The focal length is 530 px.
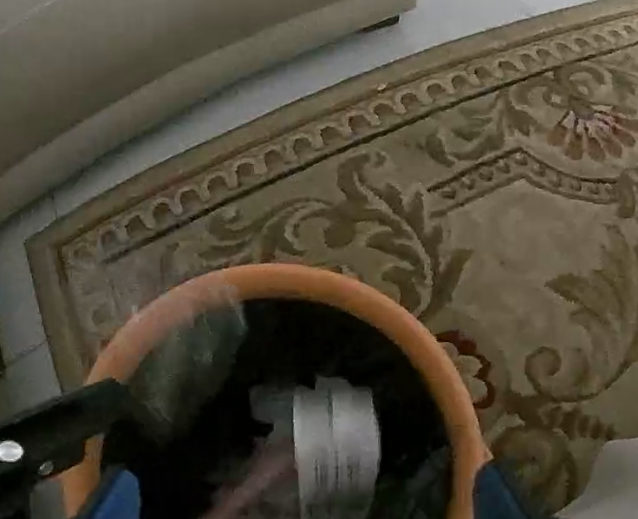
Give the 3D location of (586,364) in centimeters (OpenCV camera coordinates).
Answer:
(29.6, 10.8, 52.6)

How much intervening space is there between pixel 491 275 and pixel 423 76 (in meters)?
0.305

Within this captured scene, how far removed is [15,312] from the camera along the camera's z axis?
2.082 ft

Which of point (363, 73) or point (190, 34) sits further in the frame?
point (363, 73)

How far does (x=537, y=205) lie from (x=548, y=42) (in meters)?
0.303

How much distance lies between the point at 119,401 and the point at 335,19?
25.36 inches

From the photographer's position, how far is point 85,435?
130 millimetres

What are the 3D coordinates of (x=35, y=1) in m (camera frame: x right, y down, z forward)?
(-0.260, -0.253, 0.406)

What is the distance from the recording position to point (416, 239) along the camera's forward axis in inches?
23.97

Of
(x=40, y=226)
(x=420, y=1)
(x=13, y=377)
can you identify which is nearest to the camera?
(x=13, y=377)

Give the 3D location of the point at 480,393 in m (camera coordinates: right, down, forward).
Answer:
(0.172, 0.138, 0.530)

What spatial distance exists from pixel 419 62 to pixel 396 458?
590 millimetres

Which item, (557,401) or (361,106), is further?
(361,106)

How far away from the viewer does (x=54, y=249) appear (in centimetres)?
66.2

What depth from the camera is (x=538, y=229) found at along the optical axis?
1.957 ft

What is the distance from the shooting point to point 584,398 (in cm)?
51.1

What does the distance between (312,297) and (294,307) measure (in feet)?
0.135

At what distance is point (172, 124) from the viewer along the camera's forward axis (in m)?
0.720

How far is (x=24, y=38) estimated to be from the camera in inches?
17.11

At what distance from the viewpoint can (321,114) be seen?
69.7cm

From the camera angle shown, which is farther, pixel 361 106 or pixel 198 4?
pixel 361 106

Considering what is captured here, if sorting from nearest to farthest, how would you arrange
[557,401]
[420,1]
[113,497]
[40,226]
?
1. [113,497]
2. [557,401]
3. [40,226]
4. [420,1]

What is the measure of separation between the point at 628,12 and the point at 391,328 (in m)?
0.817
